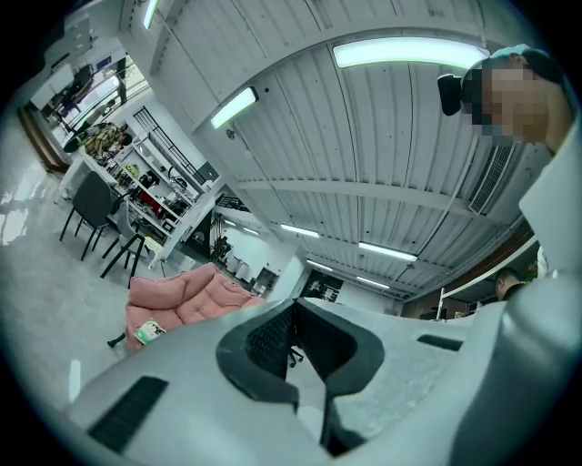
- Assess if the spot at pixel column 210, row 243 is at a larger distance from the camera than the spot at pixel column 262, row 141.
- Yes.
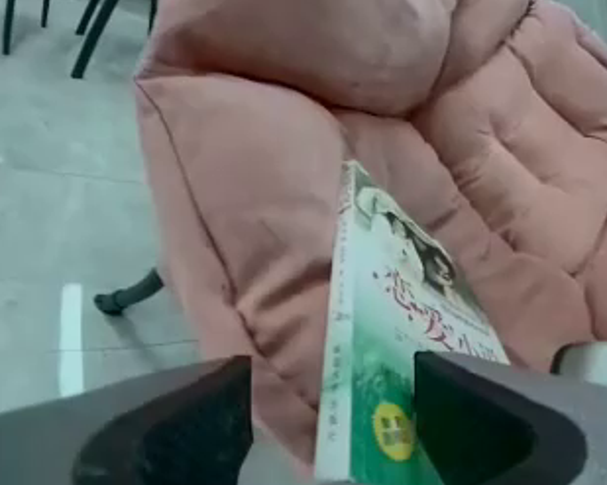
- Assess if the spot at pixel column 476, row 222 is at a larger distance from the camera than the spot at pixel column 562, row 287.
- Yes.
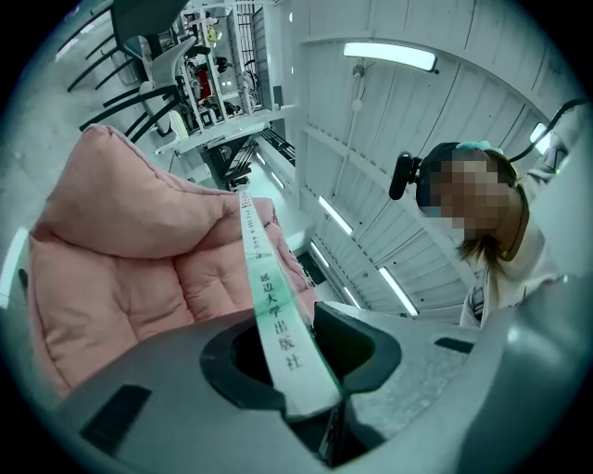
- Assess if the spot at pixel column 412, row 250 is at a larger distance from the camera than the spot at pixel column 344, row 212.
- No.
